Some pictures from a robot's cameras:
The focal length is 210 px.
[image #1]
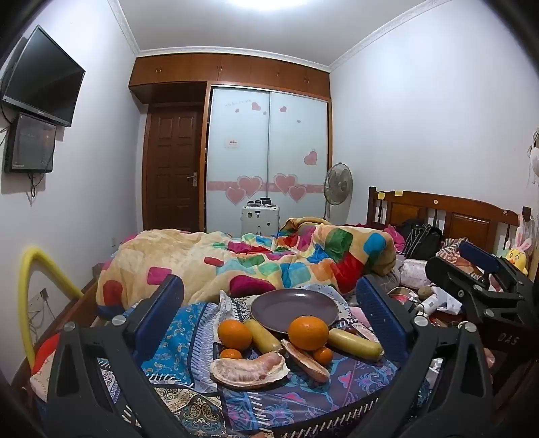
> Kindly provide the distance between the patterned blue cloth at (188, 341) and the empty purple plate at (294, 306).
0.8 ft.
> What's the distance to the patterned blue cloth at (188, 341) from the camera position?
1.0 ft.
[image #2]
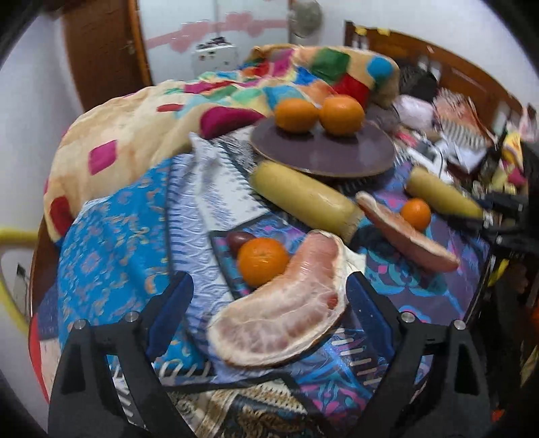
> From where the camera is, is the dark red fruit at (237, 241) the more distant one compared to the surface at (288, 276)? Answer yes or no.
Yes.
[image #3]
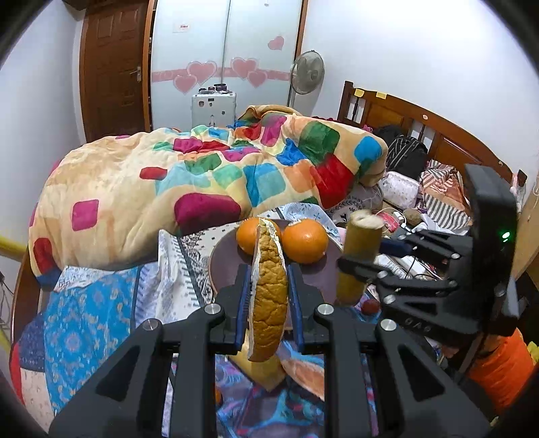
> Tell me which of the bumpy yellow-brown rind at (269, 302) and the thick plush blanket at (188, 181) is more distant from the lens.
The thick plush blanket.
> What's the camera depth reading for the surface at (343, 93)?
4.6 ft.
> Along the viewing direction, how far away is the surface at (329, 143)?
2.1 ft.
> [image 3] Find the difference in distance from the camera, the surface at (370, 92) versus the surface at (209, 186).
2.2 ft.
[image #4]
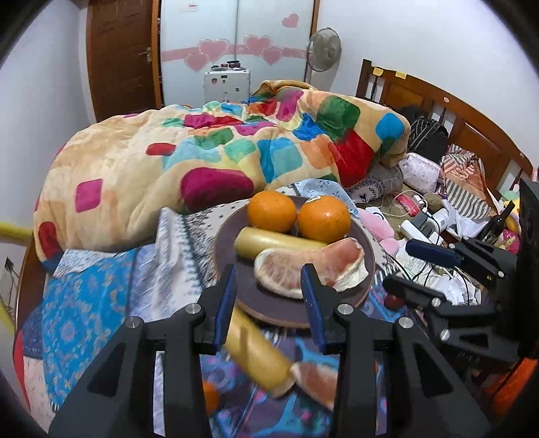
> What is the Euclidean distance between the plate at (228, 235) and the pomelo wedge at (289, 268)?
0.3 ft.
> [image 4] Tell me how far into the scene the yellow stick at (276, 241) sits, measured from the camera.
0.7 ft.
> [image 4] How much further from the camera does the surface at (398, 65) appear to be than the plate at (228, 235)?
2.2 ft.
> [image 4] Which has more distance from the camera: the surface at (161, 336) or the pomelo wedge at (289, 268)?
The pomelo wedge at (289, 268).
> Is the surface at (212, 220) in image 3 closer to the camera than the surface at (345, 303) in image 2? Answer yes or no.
No.
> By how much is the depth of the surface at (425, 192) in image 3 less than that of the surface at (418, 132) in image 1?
1.3 ft.
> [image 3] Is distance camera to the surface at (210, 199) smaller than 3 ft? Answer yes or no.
Yes.
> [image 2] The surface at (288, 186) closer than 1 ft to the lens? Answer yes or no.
Yes.
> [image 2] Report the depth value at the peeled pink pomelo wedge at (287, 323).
0.4 ft.
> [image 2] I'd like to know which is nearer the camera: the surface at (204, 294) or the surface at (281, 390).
The surface at (281, 390).
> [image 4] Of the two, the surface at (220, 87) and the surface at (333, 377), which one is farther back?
The surface at (220, 87).
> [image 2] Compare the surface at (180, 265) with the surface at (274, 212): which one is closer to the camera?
The surface at (180, 265).
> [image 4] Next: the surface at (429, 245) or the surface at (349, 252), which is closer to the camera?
The surface at (429, 245).
